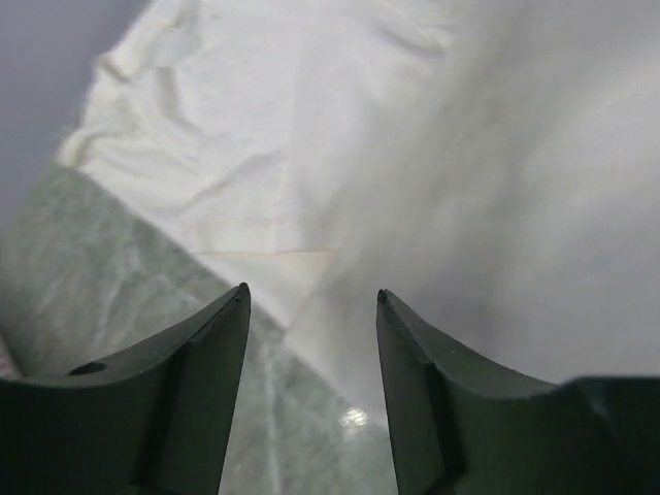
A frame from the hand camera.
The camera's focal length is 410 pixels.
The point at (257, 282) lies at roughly 9.7 in from the camera.
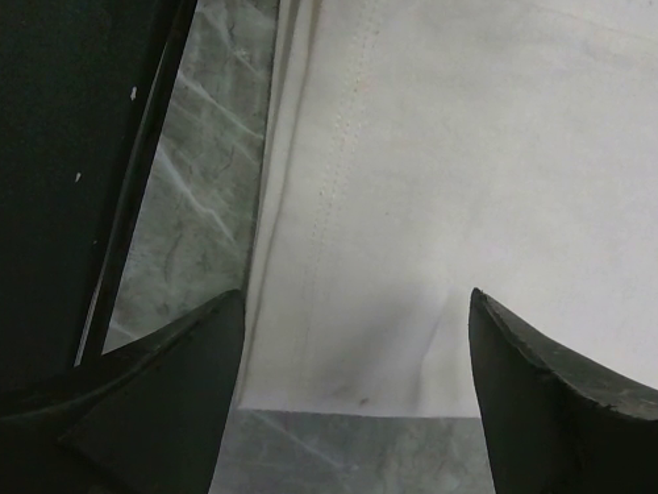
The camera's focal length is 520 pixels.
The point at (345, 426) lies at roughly 7.1 in from the camera.
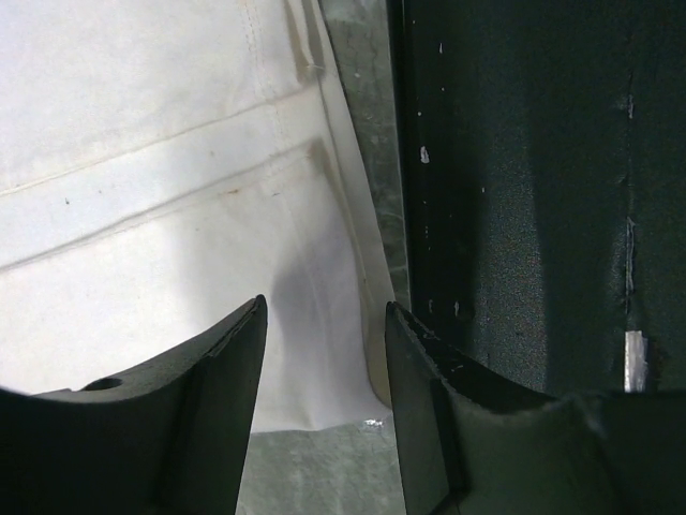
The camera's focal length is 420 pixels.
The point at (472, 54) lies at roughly 5.1 in from the camera.
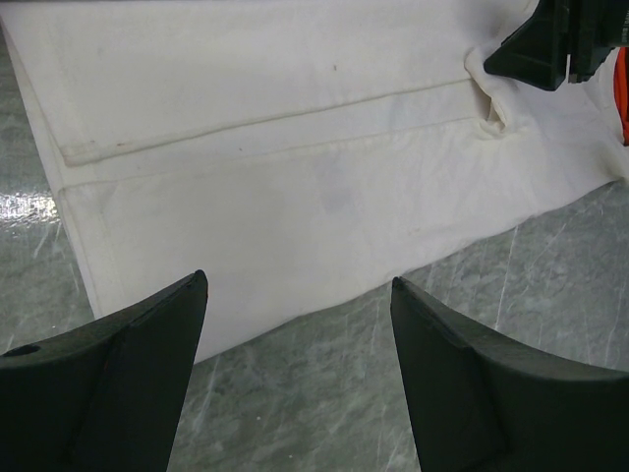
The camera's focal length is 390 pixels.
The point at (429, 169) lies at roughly 14.8 in from the camera.
